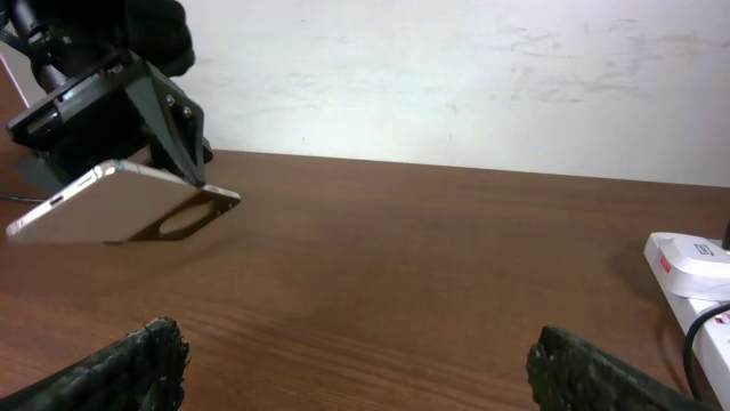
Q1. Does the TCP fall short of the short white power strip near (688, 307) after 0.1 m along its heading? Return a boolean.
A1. True

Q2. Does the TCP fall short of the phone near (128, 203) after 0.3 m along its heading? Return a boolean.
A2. False

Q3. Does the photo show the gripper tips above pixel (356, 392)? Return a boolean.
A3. True

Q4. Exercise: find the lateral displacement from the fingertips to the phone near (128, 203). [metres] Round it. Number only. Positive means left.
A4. 0.13

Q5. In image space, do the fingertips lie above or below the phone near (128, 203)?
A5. Below

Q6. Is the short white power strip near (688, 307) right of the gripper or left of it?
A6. right

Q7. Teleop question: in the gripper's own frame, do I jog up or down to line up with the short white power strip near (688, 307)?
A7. down

